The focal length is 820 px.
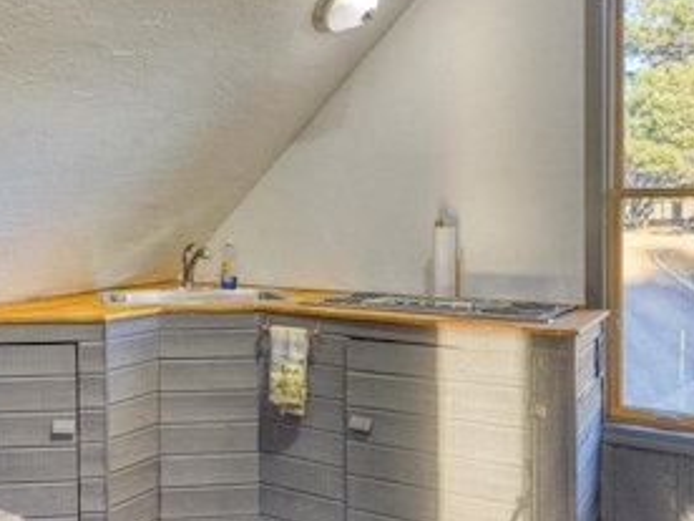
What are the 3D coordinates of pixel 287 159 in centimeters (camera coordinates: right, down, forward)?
(-28, -47, 382)

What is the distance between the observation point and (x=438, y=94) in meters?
3.49

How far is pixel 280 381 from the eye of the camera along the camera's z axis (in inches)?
122

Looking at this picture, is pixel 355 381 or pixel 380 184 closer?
pixel 355 381

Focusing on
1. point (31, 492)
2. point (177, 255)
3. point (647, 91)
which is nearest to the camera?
point (31, 492)

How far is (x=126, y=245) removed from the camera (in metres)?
3.47

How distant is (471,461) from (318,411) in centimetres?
55

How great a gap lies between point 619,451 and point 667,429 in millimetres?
182

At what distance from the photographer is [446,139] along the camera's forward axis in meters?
3.49

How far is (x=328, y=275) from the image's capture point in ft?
12.4

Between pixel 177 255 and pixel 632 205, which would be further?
pixel 177 255

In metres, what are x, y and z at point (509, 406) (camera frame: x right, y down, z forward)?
(0.49, 0.45, 2.84)

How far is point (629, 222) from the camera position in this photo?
330cm

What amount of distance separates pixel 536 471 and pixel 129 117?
5.69ft

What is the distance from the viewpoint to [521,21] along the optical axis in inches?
132

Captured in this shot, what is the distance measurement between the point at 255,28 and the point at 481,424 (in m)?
1.51

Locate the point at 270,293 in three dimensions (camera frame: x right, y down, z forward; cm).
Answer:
(-34, 14, 362)

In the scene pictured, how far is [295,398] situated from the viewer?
3087mm

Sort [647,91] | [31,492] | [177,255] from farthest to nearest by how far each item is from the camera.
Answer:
[177,255], [647,91], [31,492]

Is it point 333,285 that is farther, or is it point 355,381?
point 333,285

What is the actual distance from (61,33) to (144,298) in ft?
4.98

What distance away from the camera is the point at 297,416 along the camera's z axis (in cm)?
314

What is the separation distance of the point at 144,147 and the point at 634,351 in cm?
194
